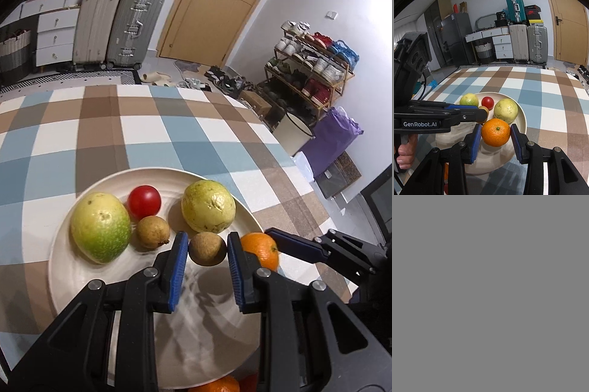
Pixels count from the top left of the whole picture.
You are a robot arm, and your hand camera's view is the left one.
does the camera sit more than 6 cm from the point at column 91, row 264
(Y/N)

Y.

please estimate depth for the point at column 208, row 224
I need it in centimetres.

15.2 cm.

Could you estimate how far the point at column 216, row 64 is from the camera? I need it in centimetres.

196.8 cm.

